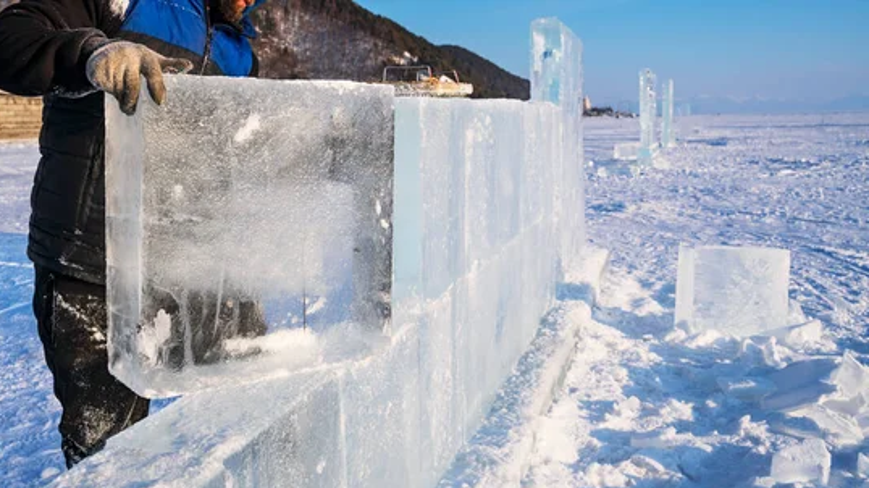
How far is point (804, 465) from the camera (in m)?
2.365
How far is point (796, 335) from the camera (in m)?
4.059
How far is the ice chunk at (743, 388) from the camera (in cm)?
324.5
